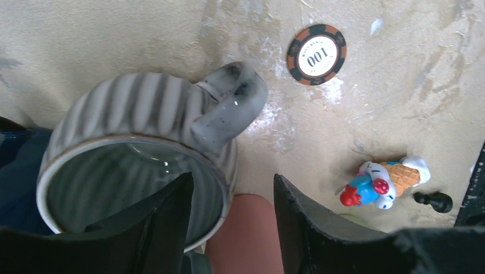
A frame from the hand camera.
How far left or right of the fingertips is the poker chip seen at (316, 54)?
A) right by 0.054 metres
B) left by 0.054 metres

A)

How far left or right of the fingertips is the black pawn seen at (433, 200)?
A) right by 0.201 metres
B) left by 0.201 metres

A)

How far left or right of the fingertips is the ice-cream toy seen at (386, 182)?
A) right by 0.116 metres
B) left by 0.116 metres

A)

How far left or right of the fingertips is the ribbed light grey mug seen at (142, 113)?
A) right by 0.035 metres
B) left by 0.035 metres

B)

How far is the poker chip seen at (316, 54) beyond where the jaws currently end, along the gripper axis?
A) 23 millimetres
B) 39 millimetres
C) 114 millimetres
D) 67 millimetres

D)

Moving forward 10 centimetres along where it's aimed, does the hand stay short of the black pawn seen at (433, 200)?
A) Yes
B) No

B)

